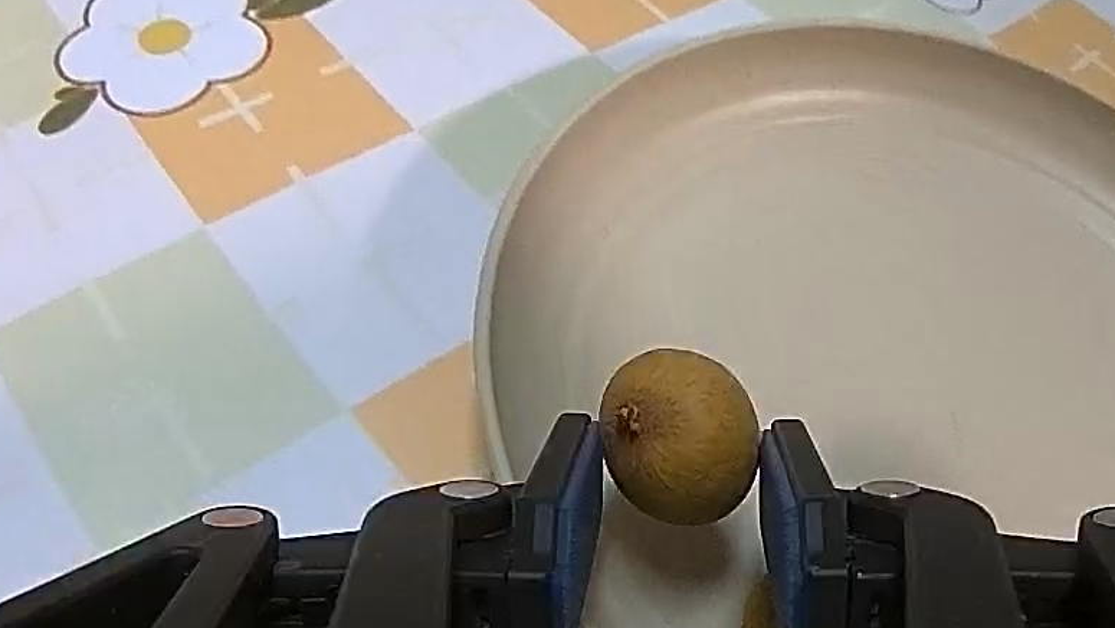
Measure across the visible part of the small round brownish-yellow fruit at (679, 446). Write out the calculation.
Actual size ≈ 2.5 cm
Edge pixels: (679, 349), (679, 526)
Apparent size = 526 − 349 = 177 px
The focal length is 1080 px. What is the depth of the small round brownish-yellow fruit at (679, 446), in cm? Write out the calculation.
Depth = focal length × actual size / apparent size = 1080 × 2.5 / 177 = 15.3 cm
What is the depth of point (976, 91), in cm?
27.0
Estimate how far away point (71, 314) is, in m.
0.192
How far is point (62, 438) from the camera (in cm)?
17.4
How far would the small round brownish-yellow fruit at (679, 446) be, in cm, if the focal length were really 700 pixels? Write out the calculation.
Depth = focal length × actual size / apparent size = 700 × 2.5 / 177 = 9.9 cm
